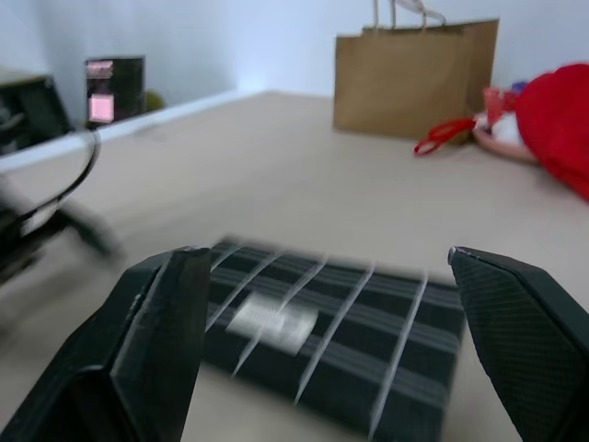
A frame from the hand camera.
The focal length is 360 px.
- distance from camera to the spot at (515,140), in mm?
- 440 millimeters.
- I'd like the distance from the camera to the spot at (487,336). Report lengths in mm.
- 83 millimeters.
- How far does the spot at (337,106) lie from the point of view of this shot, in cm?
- 59.9 centimeters.
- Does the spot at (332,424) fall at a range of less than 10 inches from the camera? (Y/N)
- Y.
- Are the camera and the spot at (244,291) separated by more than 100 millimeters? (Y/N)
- Y.
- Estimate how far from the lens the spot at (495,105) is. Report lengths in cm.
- 50.0 centimeters.
